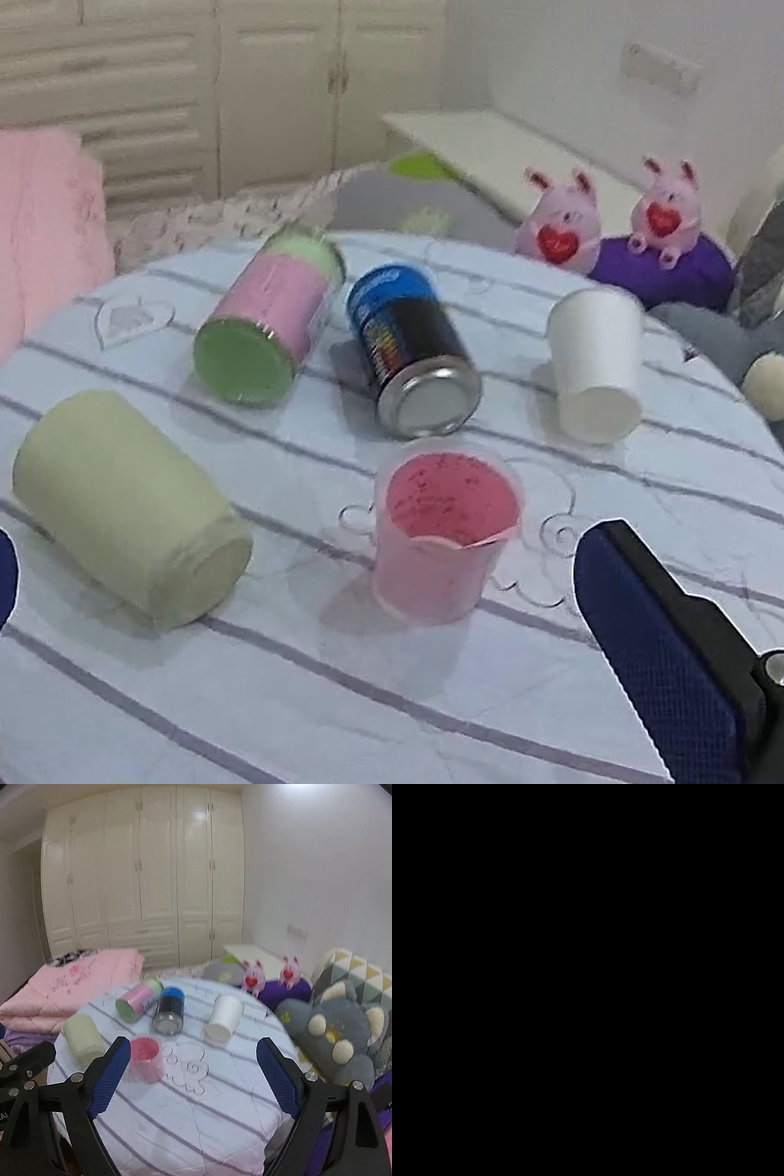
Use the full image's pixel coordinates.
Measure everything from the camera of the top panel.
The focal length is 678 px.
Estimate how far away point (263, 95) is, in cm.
204.4
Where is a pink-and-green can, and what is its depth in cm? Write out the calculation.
Position in the image: (266, 317)
Opposite edges: (227, 292), (314, 338)
Apparent span = √((314 - 227)² + (338 - 292)²) = 98 px
Actual span ≈ 6.2 cm
Distance from the camera = focal length × actual span / apparent span = 678 × 6.2 / 98 = 42.9 cm
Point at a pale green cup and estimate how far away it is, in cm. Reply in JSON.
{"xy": [131, 520], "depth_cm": 27.6}
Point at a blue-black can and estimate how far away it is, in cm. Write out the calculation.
Position in the image: (409, 358)
Opposite edges: (367, 364), (459, 335)
Apparent span = √((459 - 367)² + (364 - 335)²) = 96 px
Actual span ≈ 5.7 cm
Distance from the camera = focal length × actual span / apparent span = 678 × 5.7 / 96 = 40.3 cm
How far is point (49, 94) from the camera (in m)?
1.823
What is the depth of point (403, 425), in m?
0.394
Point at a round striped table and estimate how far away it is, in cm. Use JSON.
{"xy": [306, 741], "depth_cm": 24.3}
